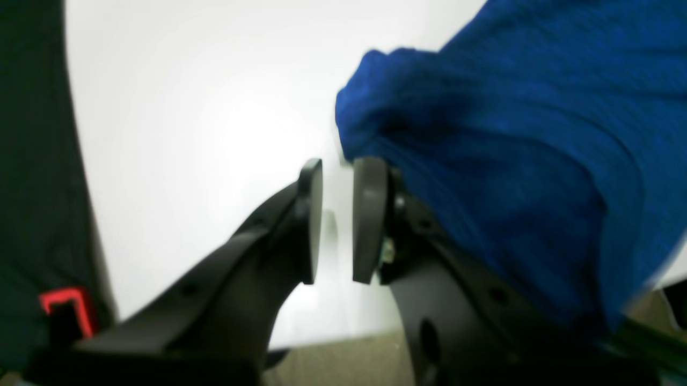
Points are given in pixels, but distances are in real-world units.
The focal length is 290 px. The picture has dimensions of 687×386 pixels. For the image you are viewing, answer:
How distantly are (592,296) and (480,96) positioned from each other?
133mm

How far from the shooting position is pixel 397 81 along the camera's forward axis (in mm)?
166

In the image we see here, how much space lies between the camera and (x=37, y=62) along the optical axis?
7.01 inches

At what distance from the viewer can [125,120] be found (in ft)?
0.588

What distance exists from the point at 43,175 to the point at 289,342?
18.9 cm

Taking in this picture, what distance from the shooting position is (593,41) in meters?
0.165

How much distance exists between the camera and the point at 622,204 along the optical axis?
16.7 centimetres

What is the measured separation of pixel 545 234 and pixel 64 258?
0.300 m

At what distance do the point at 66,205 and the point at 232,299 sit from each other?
0.648ft

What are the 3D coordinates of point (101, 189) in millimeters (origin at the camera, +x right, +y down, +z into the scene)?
(-157, -4, 183)

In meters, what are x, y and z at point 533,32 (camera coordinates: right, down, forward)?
(0.106, -0.094, 0.166)

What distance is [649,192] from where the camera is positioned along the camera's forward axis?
16.5 centimetres

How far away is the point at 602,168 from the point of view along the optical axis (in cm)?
16.5

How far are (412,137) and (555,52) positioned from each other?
9.8 centimetres

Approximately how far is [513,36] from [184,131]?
20.3 cm

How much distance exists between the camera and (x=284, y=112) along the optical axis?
0.175 meters

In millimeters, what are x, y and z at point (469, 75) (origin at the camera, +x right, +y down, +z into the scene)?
(69, -69, 167)

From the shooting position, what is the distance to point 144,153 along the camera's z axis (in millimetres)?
180
